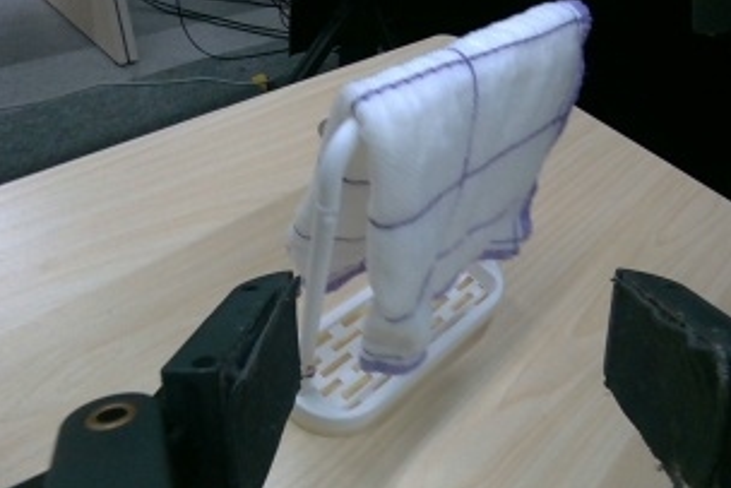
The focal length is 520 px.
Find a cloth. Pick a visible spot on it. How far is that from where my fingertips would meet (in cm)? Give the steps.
Where the fingertips would meet: at (458, 301), depth ≈ 11.4 cm
Cloth: at (460, 114), depth ≈ 17.4 cm
Forward = object depth − fingertip depth = 17.4 − 11.4 = 6.0 cm
Right of the fingertips ≈ 0.6 cm
Down from the fingertips ≈ -5.9 cm
Total distance = √(forward² + right² + down²) = √(6.0² + 0.6² + (-5.9)²) = 8.4 cm
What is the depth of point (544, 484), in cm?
29.0
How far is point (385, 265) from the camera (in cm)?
18.4
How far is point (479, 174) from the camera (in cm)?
21.0
